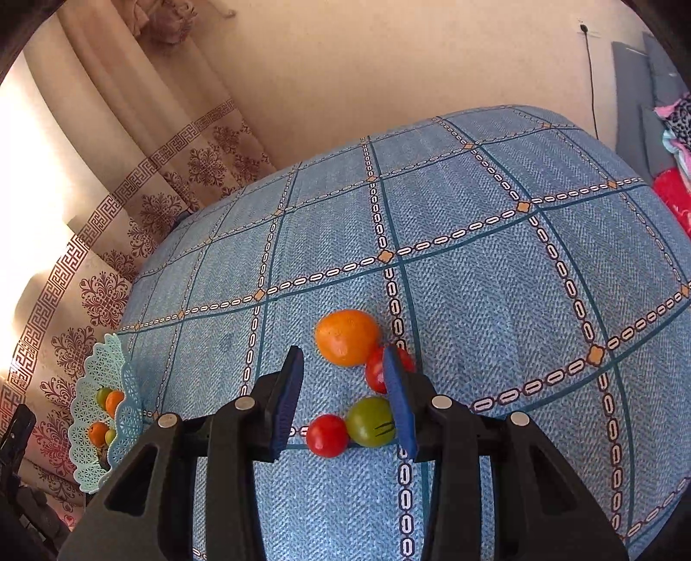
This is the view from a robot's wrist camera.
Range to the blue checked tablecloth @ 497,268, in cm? 16.6 cm
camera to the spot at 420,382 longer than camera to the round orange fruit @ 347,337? no
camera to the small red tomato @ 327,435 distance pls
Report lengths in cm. 13.0 cm
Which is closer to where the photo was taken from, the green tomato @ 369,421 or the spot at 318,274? the green tomato @ 369,421
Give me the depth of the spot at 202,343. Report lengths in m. 0.244 m
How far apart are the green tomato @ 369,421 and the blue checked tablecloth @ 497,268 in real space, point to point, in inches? 5.2 in
